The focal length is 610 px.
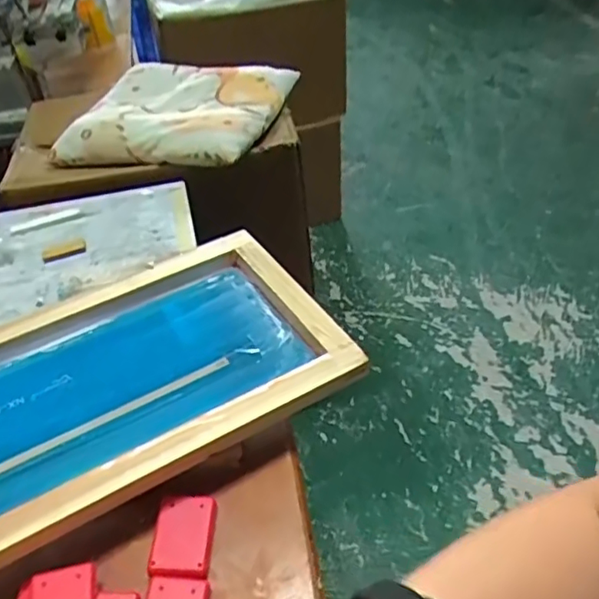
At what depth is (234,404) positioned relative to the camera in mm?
636

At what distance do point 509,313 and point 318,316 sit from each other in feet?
4.20

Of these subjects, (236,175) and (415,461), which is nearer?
(236,175)

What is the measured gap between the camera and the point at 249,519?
63.0 cm

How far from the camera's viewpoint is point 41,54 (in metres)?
1.30

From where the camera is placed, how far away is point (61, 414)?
0.69m

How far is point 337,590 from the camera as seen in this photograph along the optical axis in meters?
1.23

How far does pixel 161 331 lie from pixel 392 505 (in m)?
0.87

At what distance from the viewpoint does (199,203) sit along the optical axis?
1.06 m

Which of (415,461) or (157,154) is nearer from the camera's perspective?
(157,154)

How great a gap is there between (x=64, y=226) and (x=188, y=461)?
514mm

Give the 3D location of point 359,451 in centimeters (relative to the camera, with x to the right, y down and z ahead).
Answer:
(14.8, 37.8, 151.5)

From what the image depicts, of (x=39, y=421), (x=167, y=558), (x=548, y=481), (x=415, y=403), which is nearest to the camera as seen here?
(x=167, y=558)

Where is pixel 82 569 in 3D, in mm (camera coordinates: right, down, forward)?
(-200, 248, 560)

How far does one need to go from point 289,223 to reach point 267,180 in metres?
0.11

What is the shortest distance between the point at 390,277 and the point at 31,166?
3.823 ft

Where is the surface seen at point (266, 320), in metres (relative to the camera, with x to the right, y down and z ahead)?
(-0.042, 0.027, 0.768)

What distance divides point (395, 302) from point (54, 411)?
4.366 feet

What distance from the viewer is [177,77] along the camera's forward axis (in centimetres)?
120.6

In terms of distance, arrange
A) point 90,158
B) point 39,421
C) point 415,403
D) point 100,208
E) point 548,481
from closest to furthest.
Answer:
point 39,421
point 100,208
point 90,158
point 548,481
point 415,403

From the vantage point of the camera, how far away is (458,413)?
61.96 inches

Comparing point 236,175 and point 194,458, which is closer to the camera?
point 194,458

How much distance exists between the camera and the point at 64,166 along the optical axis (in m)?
1.09
